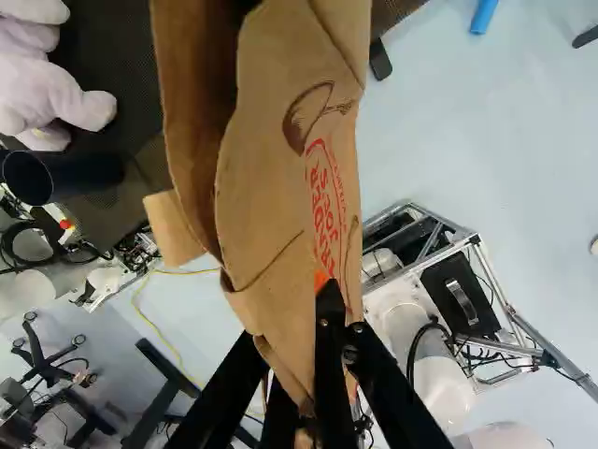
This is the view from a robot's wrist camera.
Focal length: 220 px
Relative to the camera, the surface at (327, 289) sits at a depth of 14.8 cm.
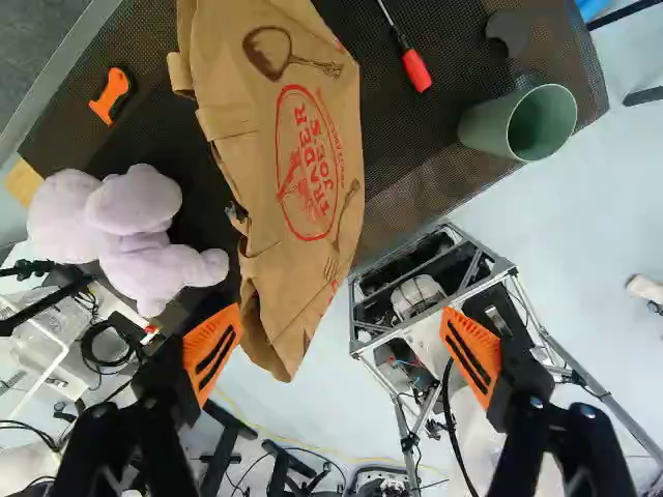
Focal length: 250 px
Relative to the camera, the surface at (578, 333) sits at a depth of 148.2 cm.
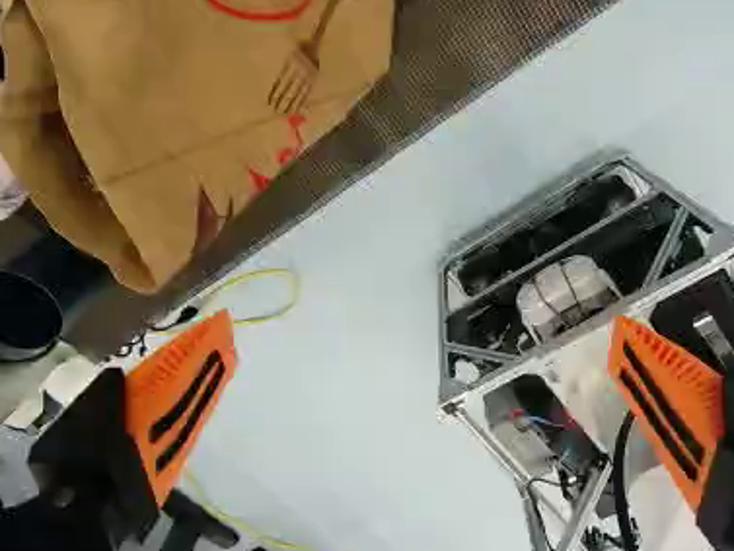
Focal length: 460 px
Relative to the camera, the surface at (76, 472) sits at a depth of 11.7 cm.
